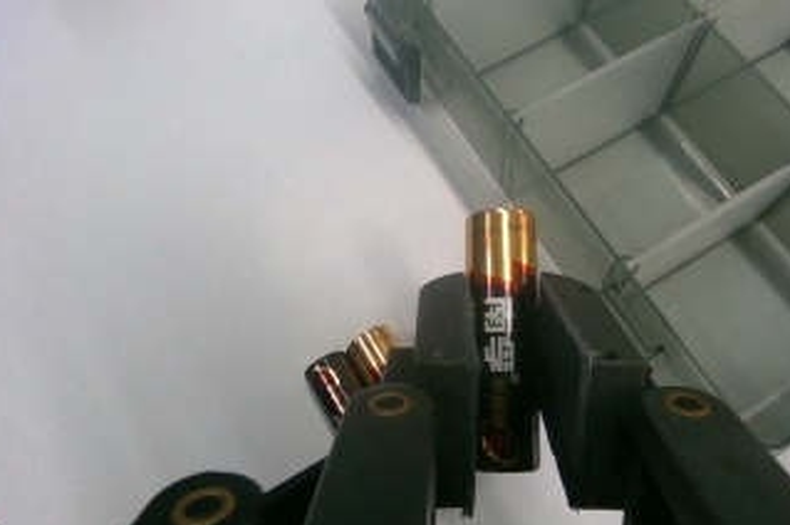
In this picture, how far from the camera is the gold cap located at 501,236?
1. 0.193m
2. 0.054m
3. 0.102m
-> 3.
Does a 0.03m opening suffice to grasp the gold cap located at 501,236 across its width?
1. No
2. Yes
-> 2.
